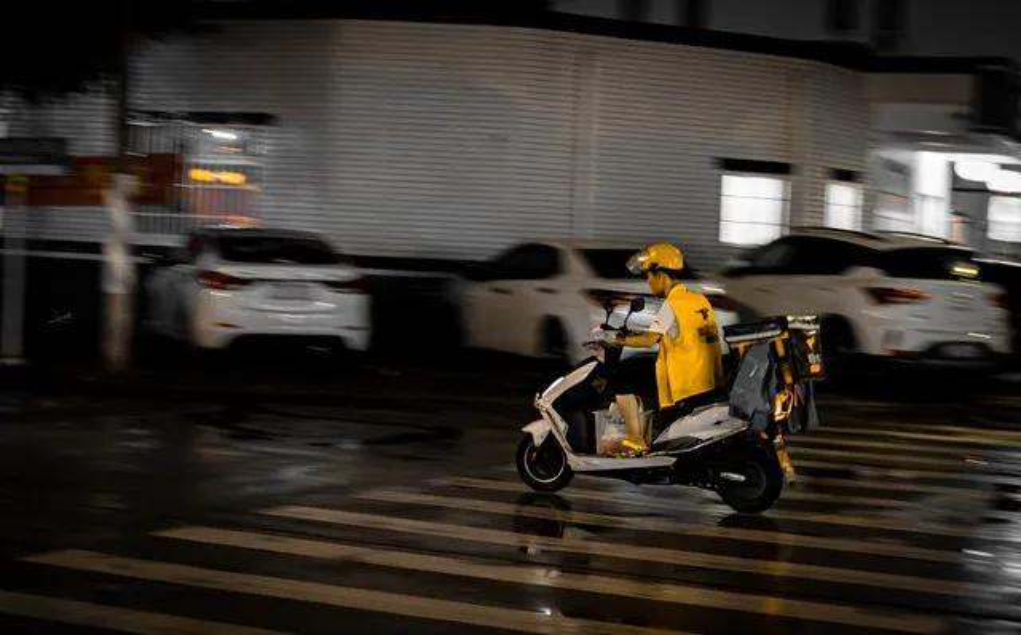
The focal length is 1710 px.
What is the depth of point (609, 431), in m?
11.031
